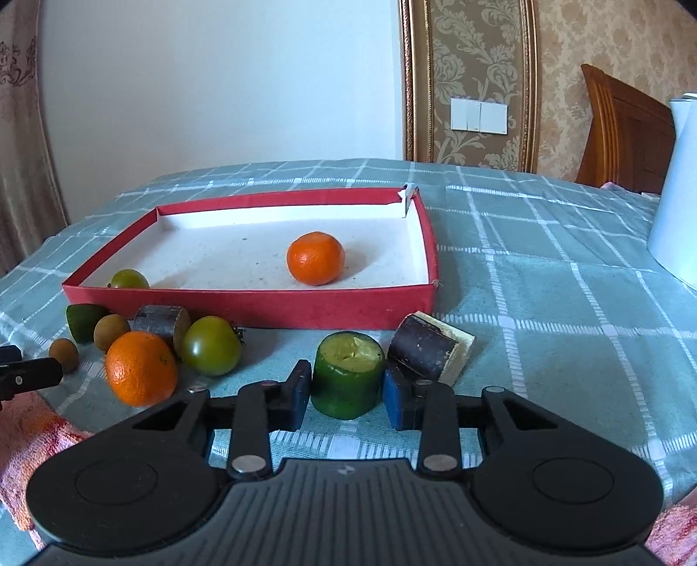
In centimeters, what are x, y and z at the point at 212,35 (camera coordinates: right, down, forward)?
(-37.8, -72.0, 65.5)

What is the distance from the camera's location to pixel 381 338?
0.199 meters

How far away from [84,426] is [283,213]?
0.947 feet

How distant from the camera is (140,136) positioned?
796 mm

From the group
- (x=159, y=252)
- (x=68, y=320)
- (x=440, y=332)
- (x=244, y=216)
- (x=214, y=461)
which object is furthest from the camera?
(x=244, y=216)

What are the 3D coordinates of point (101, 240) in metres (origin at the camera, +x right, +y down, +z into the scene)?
(-0.364, -0.074, 0.383)

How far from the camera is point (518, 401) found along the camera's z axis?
77 millimetres

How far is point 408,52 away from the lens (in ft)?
2.109

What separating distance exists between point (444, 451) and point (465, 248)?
0.263 meters

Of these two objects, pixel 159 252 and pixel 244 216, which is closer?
pixel 159 252

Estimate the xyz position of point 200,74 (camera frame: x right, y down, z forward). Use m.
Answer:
(-0.417, -0.619, 0.718)

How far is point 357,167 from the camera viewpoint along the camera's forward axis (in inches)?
22.47

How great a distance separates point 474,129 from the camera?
765 millimetres

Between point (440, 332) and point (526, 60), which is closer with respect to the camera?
point (440, 332)

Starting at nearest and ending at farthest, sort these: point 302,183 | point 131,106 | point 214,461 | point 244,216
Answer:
1. point 214,461
2. point 244,216
3. point 302,183
4. point 131,106

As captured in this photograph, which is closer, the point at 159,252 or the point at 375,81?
the point at 159,252

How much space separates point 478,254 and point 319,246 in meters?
0.149

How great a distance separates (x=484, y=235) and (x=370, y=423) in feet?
0.817

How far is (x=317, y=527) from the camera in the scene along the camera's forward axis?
0.040 meters

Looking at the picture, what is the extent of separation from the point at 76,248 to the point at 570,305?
613 mm

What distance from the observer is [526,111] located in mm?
729

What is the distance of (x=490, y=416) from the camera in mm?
74
